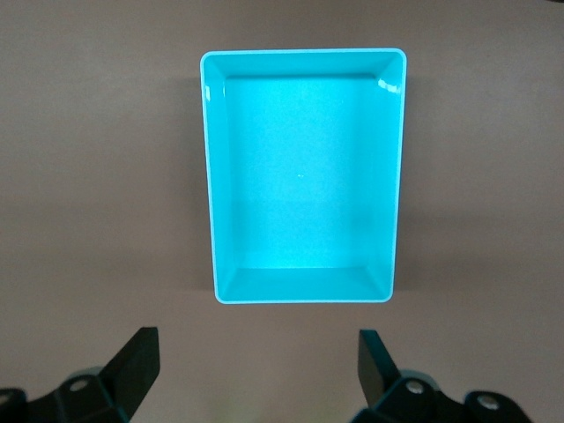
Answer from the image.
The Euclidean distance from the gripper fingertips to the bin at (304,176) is 34 cm.
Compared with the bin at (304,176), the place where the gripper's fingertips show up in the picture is lower.
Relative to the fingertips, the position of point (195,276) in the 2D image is higher.
